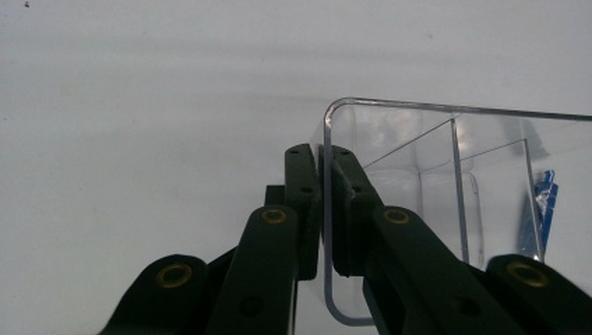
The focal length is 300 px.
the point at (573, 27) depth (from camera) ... 23 centimetres.
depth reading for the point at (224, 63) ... 19 centimetres.
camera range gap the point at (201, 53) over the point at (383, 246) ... 12 centimetres.
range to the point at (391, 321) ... 7 centimetres.
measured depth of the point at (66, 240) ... 16 centimetres.
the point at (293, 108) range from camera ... 19 centimetres.
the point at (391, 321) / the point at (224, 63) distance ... 18 centimetres.
